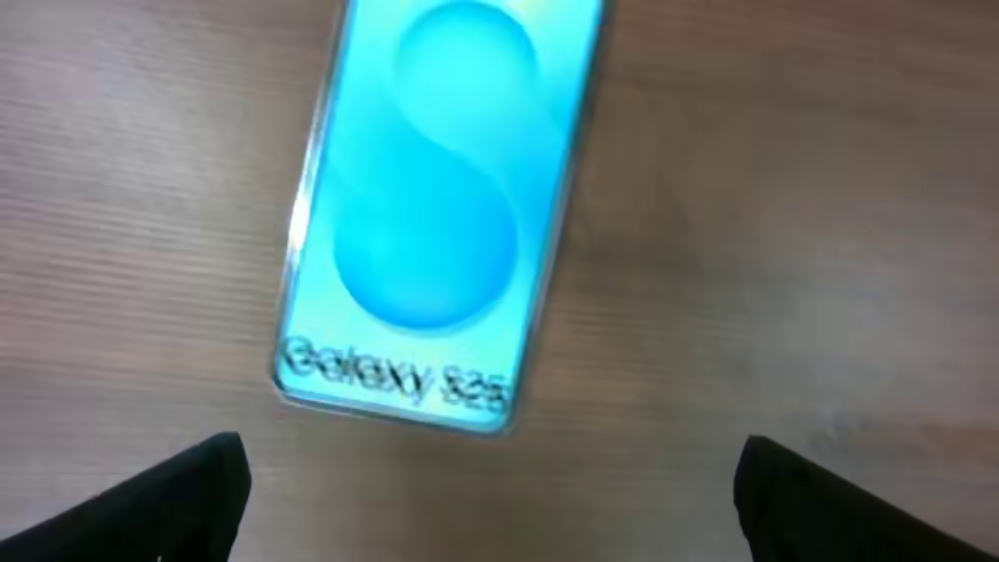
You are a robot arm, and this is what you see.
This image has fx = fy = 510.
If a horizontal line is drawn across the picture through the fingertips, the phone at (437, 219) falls above it.
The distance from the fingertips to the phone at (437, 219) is 2.9 in.
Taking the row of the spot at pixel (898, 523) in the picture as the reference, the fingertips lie above it.
